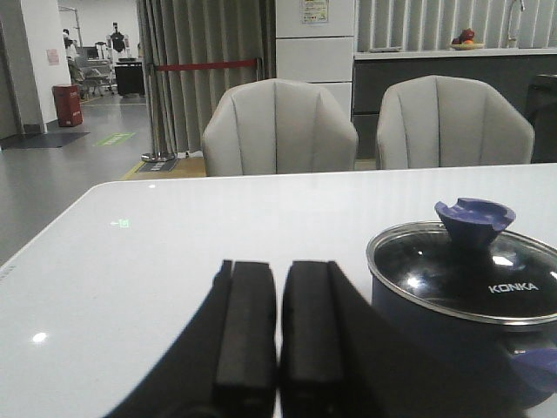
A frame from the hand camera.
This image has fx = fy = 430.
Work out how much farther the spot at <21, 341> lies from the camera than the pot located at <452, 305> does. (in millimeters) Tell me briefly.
Estimated 108mm.
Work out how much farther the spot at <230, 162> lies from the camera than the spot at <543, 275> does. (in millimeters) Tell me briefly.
Estimated 911mm.
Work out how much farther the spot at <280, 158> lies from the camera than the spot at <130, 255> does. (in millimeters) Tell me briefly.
Estimated 748mm.
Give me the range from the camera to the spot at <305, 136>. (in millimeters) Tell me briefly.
It's 1299mm away.
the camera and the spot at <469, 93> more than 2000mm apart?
no
